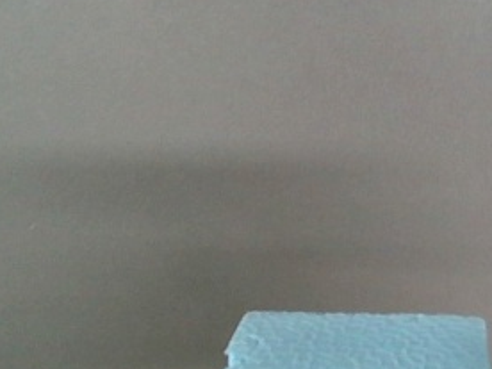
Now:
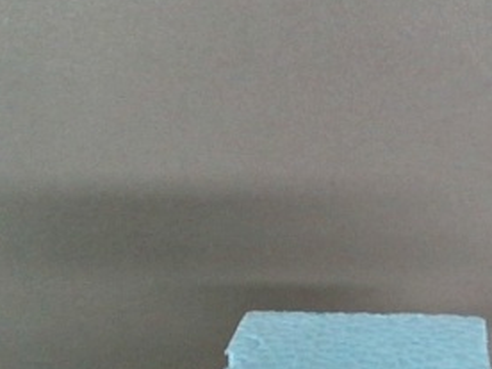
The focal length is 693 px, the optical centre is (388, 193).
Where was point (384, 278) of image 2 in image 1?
[401, 234]
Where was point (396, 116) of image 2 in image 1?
[411, 123]
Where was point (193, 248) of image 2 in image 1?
[271, 211]
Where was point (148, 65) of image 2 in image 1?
[243, 86]
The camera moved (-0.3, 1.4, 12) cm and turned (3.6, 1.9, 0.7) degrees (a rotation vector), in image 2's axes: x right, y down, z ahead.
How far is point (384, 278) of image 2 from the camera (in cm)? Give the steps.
Same point in image 1: (401, 234)
Lens distortion: small
Without the rotation = (401, 234) rotated by (-3.6, -1.9, -0.7) degrees = (379, 278)
Shift in x = 379 − 384 = -5 px, too small to triangulate
Depth ≈ 27.0 cm
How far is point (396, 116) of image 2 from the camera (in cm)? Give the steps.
Same point in image 1: (411, 123)
Lens distortion: small
Without the rotation = (411, 123) rotated by (-3.6, -1.9, -0.7) degrees = (387, 167)
Shift in y = 167 − 116 = 51 px
Pixels from centre = 167 − 193 = -26 px
Depth = (focal length × move down − pixels from centre × move ahead) / shift = (693 × 1.4 − (-26) × 12) / 51 = (970.2 − (-312)) / 51 = 1282.2 / 51 = 25.1 cm
